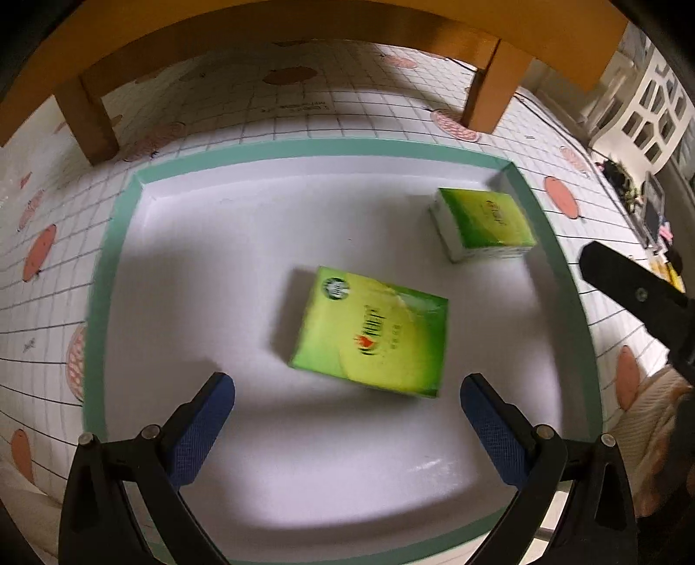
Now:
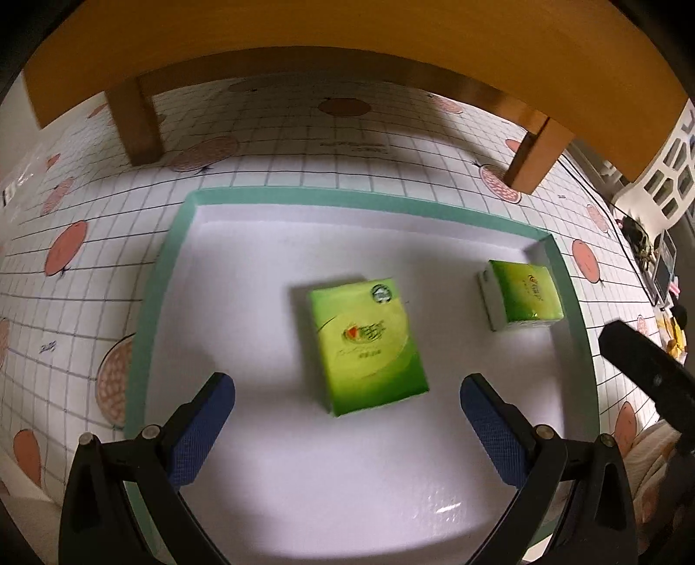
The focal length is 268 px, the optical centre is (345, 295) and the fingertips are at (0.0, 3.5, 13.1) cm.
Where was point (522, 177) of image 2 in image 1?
[478, 114]
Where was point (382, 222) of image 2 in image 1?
[320, 167]
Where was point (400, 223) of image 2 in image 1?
[338, 166]
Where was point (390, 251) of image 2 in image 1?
[332, 196]
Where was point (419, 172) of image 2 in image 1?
[362, 121]
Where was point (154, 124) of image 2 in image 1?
[106, 124]
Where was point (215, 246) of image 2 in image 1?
[161, 219]
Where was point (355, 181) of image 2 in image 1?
[293, 136]
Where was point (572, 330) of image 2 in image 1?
[551, 262]
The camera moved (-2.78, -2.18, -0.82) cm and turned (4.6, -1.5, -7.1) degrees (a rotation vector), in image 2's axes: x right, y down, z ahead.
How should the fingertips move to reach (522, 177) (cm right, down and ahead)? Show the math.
Match in image 1: (478, 114)
Lens distortion: too large to triangulate
Depth ≈ 21.7 cm
Right of the camera ≈ 18.8 cm
Down from the camera ≈ -12.6 cm
Offset = (right, down, depth) - fingertips = (18.8, -12.6, 21.7) - (0.0, 3.5, 13.1) = (18.8, -16.1, 8.6) cm
If I closed now, would that point be between the fingertips? no
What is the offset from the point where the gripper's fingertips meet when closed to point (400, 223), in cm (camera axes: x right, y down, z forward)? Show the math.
Match in image 1: (338, 166)
Lens distortion: small
Without the rotation = (338, 166) rotated by (-4.6, 1.5, 7.1) degrees = (359, 192)
Shift in x = 359 - 400 = -41 px
Pixels from centre = 359 - 345 = 14 px
Depth = (focal length × move right - pixels from centre × move ahead) / shift = (268 × (-2.78) - 14 × (-0.82)) / (-41) = (-745.04 - (-11.48)) / (-41) = -733.56 / (-41) = 17.9 cm
Right of the camera ≈ 3.8 cm
Down from the camera ≈ -5.0 cm
Offset = (right, down, depth) - fingertips = (3.8, -5.0, 17.9) - (0.0, 3.5, 13.1) = (3.8, -8.5, 4.8) cm
If I closed now, would that point be between the fingertips? no
